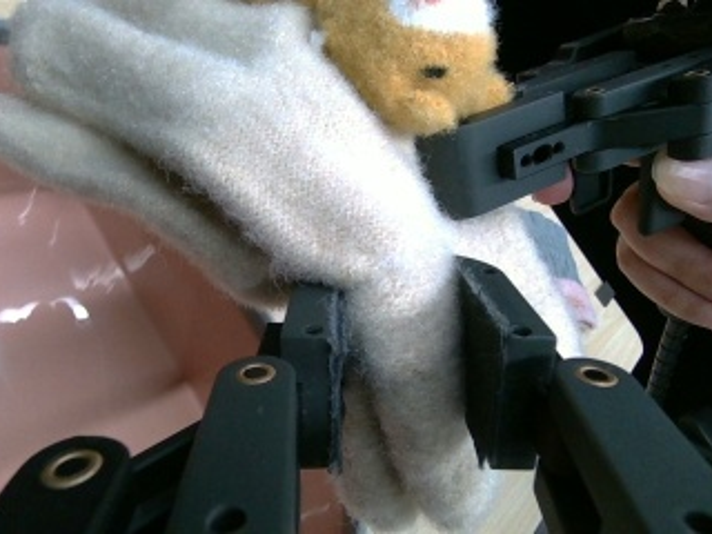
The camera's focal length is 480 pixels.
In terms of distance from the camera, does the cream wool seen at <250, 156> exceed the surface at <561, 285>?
nope

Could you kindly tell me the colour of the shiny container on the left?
The container is pink.

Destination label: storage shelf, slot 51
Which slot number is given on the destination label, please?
The label gives slot 51.

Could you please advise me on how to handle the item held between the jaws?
Gently, without stretching or snagging it.

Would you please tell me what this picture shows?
A black gripper holds a pale, fuzzy knitted item that looks like a glove, with a glossy pink container on the left, a fuzzy orange-brown toy at the top and a hand holding another black device on the right.

